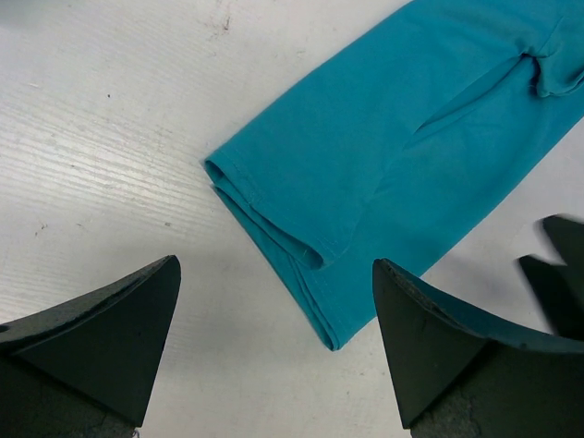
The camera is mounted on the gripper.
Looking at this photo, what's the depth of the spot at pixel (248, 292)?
Along the camera's viewing axis, the spot at pixel (248, 292) is 27.0 cm out.

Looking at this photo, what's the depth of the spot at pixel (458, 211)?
Along the camera's viewing axis, the spot at pixel (458, 211) is 35.4 cm out.

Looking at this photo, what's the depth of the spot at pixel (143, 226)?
Along the camera's viewing axis, the spot at pixel (143, 226) is 23.8 cm out.

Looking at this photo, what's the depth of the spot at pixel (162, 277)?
Along the camera's viewing axis, the spot at pixel (162, 277) is 12.8 cm out.

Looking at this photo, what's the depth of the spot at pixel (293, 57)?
Along the camera's viewing axis, the spot at pixel (293, 57) is 28.0 cm out.

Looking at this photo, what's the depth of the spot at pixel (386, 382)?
Along the camera's viewing axis, the spot at pixel (386, 382) is 33.0 cm out.

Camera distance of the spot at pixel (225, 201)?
In camera coordinates, the spot at pixel (225, 201) has a depth of 25.8 cm.

